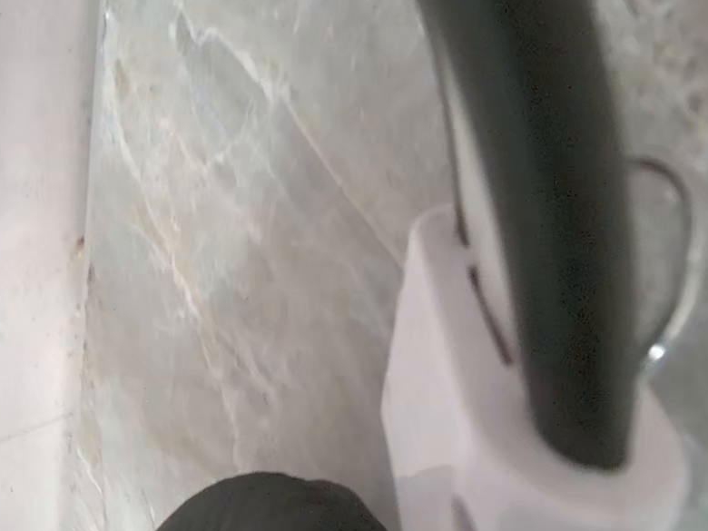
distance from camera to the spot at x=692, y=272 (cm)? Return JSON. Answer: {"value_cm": 8.4}
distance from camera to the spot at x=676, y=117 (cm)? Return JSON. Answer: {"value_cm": 8.1}
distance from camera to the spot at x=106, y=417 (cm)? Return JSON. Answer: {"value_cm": 24.0}
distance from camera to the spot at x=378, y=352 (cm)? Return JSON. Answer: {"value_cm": 13.1}
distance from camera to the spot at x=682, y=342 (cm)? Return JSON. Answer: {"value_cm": 8.7}
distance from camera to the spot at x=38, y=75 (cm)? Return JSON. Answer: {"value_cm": 20.9}
